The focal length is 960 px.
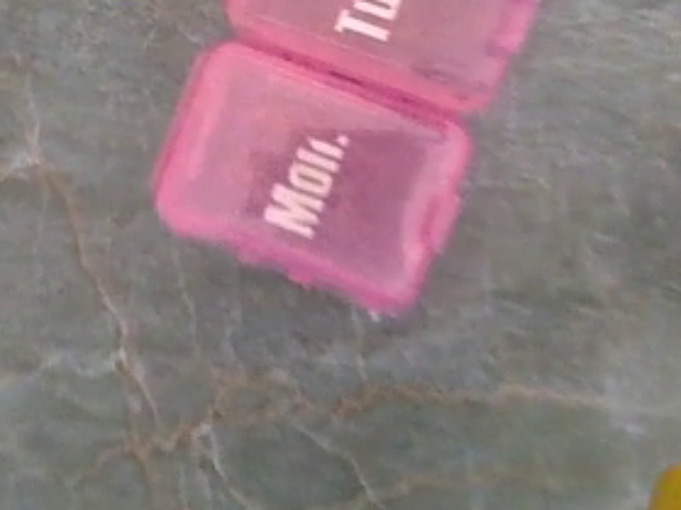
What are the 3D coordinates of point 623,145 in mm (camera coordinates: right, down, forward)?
(43, -17, 154)

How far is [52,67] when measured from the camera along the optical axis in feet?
0.498

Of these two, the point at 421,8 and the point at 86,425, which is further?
the point at 86,425

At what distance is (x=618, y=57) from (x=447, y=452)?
0.067 metres

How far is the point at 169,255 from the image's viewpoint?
15.5cm

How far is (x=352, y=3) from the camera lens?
0.129m

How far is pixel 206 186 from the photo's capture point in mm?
131

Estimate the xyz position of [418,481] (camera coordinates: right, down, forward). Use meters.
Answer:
(0.011, 0.035, 0.158)

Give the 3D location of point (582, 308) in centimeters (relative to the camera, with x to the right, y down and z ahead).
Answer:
(3.6, 0.8, 15.6)

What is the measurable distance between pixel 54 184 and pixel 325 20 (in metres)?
0.055

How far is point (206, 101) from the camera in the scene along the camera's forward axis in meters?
0.131

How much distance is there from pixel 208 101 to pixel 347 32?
2.1 cm

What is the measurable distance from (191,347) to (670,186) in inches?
3.08

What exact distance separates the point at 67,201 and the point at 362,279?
0.177 ft

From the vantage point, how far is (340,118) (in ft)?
0.427

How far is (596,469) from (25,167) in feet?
0.335

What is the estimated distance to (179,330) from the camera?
0.156 meters

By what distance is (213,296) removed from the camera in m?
0.155

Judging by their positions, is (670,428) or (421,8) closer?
(421,8)

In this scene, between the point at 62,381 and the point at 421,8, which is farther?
the point at 62,381

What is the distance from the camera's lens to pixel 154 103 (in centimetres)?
15.2
